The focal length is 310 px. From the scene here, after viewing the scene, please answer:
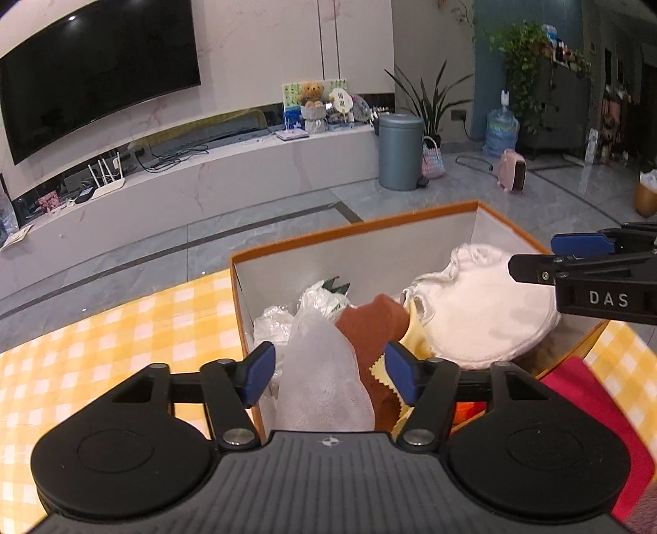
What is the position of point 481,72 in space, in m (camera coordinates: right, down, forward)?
(1.141, -1.527, 1.720)

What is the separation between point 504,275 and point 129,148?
1725 mm

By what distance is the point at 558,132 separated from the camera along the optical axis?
1.93 metres

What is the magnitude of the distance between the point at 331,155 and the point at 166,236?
931 mm

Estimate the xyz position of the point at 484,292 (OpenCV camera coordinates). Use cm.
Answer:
(13.4, 1.3, 24.1)

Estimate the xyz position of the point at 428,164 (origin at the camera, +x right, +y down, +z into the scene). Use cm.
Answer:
(56.7, -63.9, 160.5)

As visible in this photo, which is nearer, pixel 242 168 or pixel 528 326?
pixel 528 326

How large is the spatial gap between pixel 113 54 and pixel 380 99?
5.045 ft

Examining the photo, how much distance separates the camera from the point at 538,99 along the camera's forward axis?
5.530 ft

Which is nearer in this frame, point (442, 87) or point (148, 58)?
point (148, 58)

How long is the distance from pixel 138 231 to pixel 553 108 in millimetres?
3092

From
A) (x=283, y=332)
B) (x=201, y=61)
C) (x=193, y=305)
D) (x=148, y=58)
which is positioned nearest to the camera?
(x=283, y=332)

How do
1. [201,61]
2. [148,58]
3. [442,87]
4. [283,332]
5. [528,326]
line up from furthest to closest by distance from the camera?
[442,87] > [201,61] > [148,58] > [283,332] > [528,326]

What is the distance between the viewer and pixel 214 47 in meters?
1.15

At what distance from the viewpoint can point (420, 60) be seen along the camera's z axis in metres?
1.56

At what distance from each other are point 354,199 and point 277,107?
0.68 metres

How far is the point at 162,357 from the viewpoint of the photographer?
309 mm

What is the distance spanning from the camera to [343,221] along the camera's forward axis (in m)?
1.34

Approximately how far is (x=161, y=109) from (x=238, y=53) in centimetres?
48.8

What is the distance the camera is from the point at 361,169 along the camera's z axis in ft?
5.36

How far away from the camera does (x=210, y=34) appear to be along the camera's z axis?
3.595 feet

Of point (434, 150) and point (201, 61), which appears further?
point (434, 150)

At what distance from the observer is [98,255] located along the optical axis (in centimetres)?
130.1
